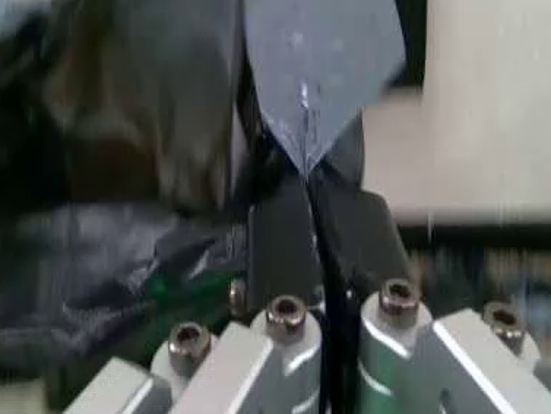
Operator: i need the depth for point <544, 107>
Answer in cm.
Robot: Somewhere near 48.0 cm.
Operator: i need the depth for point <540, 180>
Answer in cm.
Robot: 52.8 cm, roughly.
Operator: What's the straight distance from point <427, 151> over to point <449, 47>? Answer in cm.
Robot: That's roughly 9.7 cm.
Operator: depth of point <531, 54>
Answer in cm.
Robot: Somewhere near 45.3 cm.
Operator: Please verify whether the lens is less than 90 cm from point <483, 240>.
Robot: Yes.
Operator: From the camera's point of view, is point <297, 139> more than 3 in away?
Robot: Yes.
